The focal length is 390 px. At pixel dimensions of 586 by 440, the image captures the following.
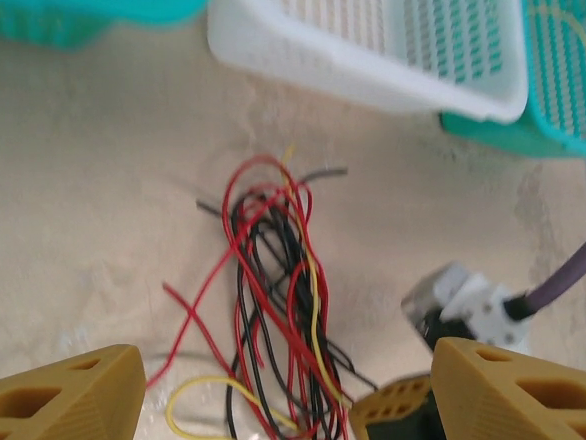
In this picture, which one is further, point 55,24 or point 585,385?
point 55,24

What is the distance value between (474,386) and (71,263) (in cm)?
20.4

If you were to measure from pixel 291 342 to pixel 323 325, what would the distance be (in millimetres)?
29

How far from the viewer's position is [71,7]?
0.128 meters

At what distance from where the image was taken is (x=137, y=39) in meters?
0.241

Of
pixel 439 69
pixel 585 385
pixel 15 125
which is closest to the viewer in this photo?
pixel 585 385

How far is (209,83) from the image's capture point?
0.876 ft

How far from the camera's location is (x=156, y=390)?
22.5cm

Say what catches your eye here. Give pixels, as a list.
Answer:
- cables (277, 268)

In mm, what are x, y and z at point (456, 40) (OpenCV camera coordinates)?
(143, -157, 341)

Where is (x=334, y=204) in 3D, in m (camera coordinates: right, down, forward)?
(0.034, -0.013, 0.321)

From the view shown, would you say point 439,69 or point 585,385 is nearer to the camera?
point 585,385

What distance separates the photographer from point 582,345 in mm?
554

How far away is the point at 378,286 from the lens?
0.339m

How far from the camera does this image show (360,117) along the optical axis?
1.149ft

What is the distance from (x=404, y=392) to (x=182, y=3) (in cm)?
23.7

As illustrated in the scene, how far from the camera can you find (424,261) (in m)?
0.379

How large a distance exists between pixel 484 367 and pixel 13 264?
21.4 cm
